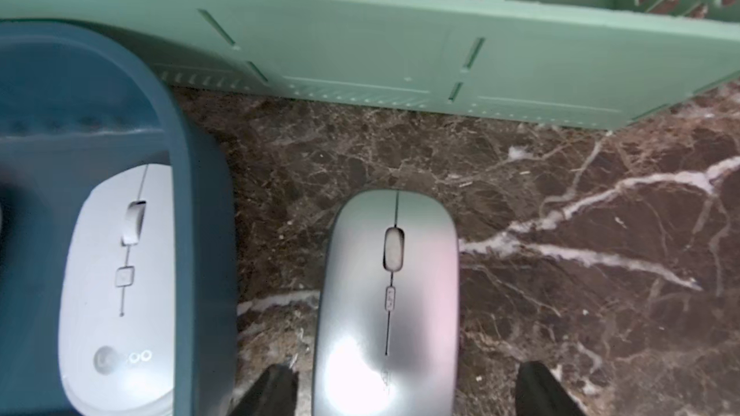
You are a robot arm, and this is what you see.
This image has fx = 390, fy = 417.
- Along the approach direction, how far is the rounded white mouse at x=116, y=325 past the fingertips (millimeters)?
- The rounded white mouse at x=116, y=325: 38 millimeters.
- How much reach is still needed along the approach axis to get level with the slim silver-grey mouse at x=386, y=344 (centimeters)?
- 4.3 centimeters in the pointing direction.
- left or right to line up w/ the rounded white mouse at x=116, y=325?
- left
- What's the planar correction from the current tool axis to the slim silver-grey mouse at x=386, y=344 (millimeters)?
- The gripper should go 6 millimeters left and 37 millimeters down.
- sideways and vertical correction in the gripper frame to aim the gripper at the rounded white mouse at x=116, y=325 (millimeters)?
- The alignment correction needed for the rounded white mouse at x=116, y=325 in the gripper's frame is 104 millimeters left and 23 millimeters down.
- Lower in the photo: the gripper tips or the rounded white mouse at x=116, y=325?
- In the photo, the gripper tips appear lower than the rounded white mouse at x=116, y=325.
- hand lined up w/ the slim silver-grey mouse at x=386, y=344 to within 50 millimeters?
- yes
